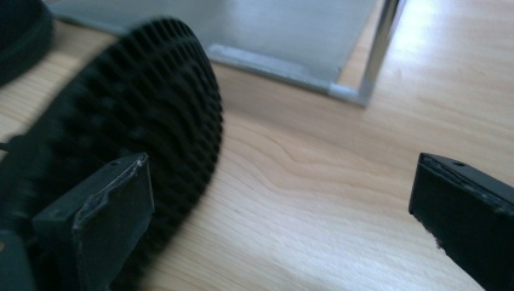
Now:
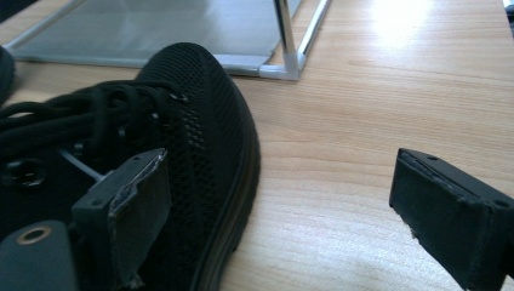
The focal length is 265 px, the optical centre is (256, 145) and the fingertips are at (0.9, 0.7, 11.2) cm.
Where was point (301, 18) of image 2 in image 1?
[367, 39]
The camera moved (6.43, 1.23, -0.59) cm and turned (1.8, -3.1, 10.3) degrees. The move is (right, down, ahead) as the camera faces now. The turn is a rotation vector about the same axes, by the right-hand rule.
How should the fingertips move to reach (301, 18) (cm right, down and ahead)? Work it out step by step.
Same point in image 1: (367, 39)
Lens distortion: small
With the camera's turn undone = (367, 39) rotated by (-1.8, 3.1, -10.3) degrees = (362, 27)
Shift in x = 362 - 301 = 61 px
Pixels from centre = 362 - 256 = 106 px
Depth = (focal length * move right - pixels from centre * move ahead) / shift = (265 * 6.43 - 106 * (-0.59)) / 61 = (1703.95 - (-62.54)) / 61 = 1766.49 / 61 = 29.0 cm
Right of the camera = (x - centre x) * depth / focal length = (301 - 256) * 29.0 / 265 = 4.9 cm
Down from the camera = (y - centre y) * depth / focal length = (18 - 145) * 29.0 / 265 = -13.9 cm
From the fingertips = (right, down, depth) - fingertips = (4.9, -13.9, 29.0) - (0.9, 0.7, 11.2) = (4.0, -14.6, 17.8) cm
If I closed now, would that point be between the fingertips? no
